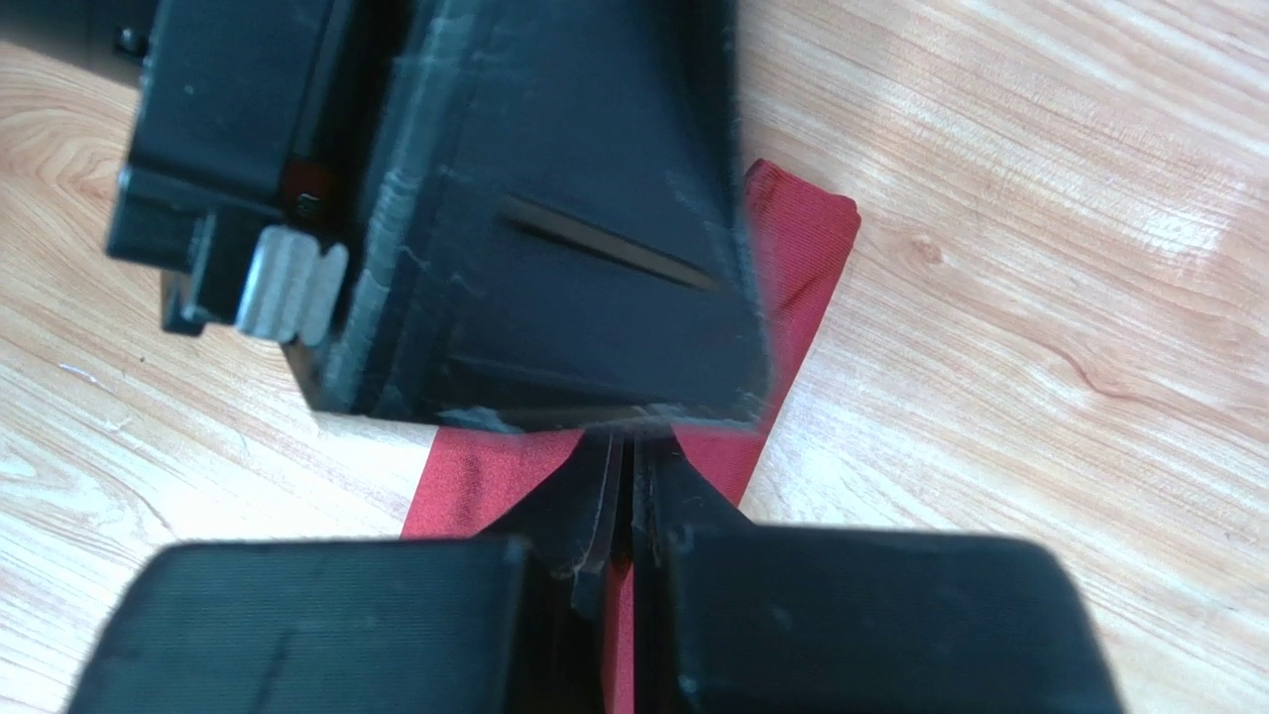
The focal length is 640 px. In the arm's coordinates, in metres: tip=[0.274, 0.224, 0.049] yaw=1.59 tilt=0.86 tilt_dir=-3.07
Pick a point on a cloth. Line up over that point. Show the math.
Cloth: pixel (487, 467)
Spot straight below the gripper: (633, 411)
Gap right in the image ≈ -0.043 m
Gap up in the image ≈ -0.016 m
Image right, in the arm's axes = (cos(yaw), sin(yaw)) = (cos(1.59), sin(1.59)) = (-0.019, 1.000)
Image up, in the arm's axes = (-sin(yaw), cos(yaw)) = (-1.000, -0.019)
Move = gap right × image right + gap up × image up = -0.043 × (-0.019, 1.000) + (-0.016) × (-1.000, -0.019) = (0.017, -0.043) m
Target = tip + move = (0.274, 0.224) + (0.017, -0.043) = (0.291, 0.181) m
Distance to move = √(0.017² + (-0.043)²) = 0.046 m
Lined up before moving (within 0.02 m)? 0.046 ≥ 0.02, so no
